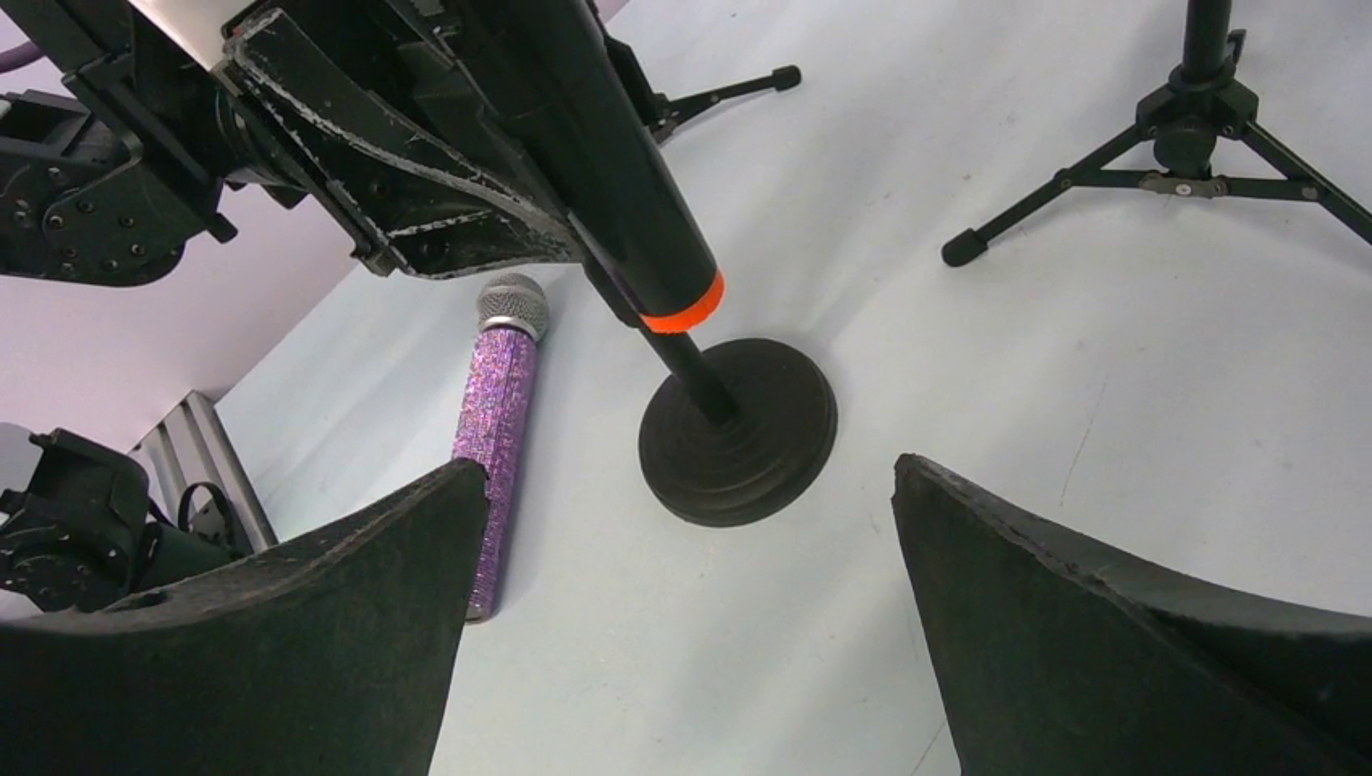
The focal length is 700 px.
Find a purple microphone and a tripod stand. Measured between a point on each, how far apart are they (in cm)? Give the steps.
Purple microphone: pixel (512, 303), depth ≈ 46.7 cm
Tripod stand: pixel (1198, 112), depth ≈ 29.0 cm
Difference across the image ≈ 33.9 cm
Depth difference = 46.7 − 29.0 = 17.7 cm
Total distance = √(difference across the image² + depth difference²) = √(33.9² + 17.7²) = 38.2 cm
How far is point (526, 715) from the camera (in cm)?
33.8
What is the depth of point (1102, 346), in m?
0.316
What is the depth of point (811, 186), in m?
0.467
